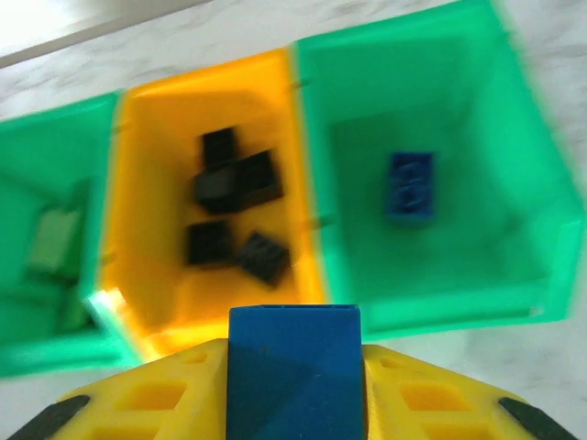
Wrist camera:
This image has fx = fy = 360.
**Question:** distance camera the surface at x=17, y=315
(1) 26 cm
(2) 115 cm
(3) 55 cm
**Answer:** 1

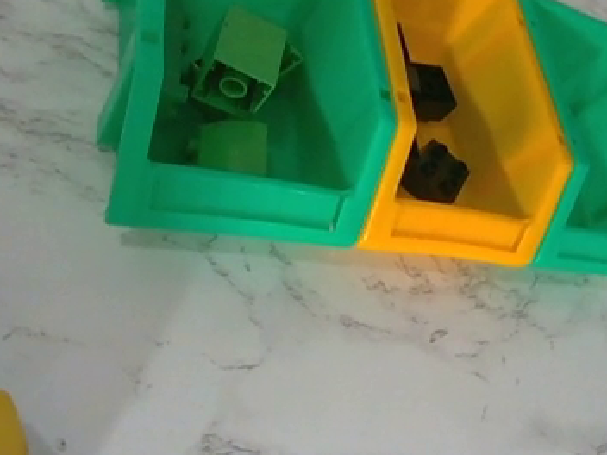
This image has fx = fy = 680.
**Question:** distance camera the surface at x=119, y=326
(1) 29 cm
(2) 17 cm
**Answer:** 1

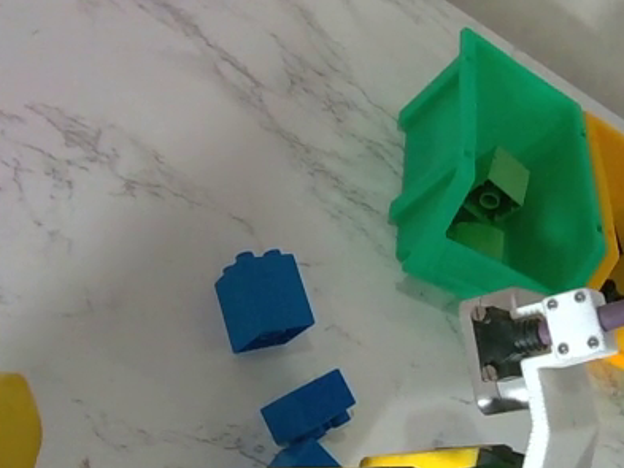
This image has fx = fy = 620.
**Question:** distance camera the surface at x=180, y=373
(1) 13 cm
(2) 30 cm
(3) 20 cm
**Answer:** 2

